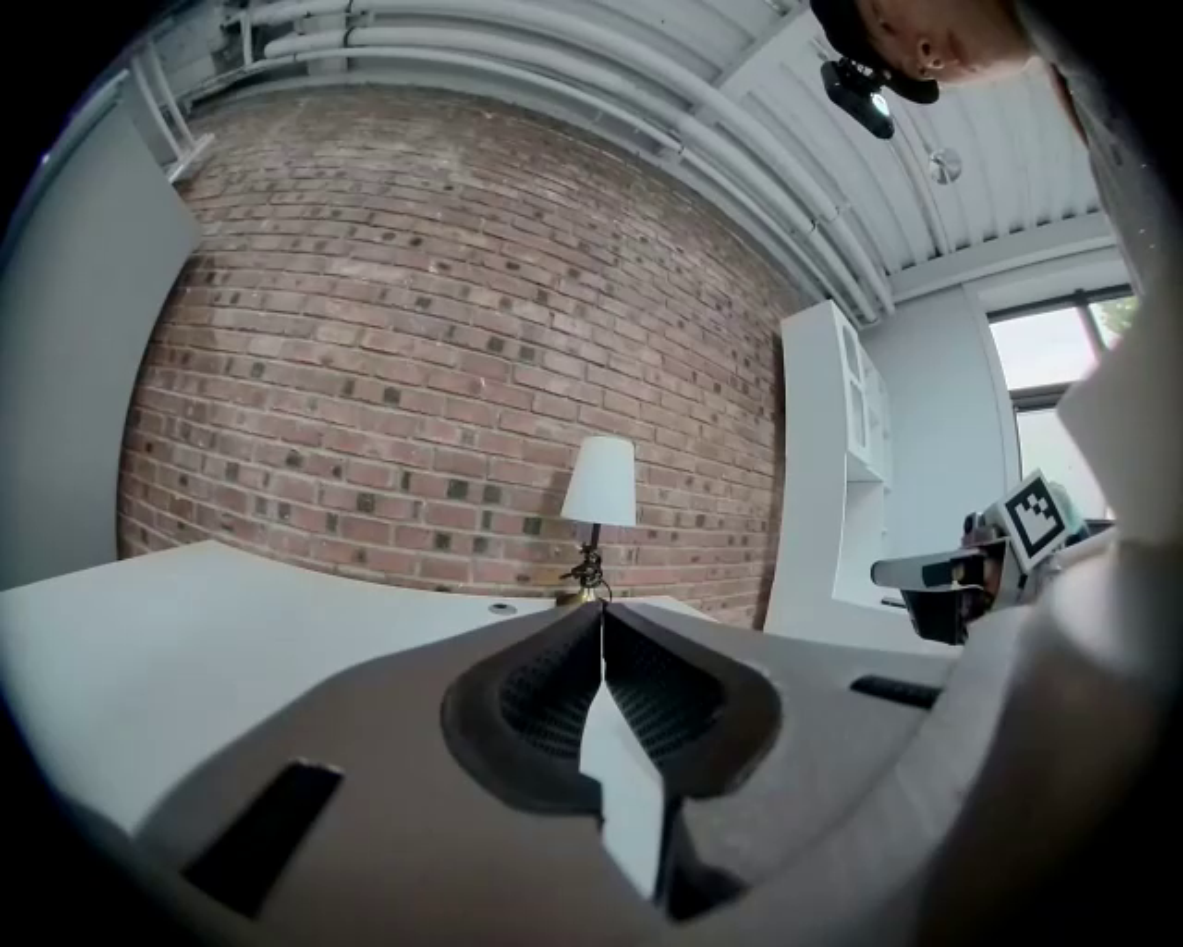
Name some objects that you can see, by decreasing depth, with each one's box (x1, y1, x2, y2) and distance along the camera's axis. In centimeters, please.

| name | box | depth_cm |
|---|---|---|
| white cabinet | [765, 301, 924, 651] | 78.1 |
| white table lamp | [562, 437, 636, 601] | 52.8 |

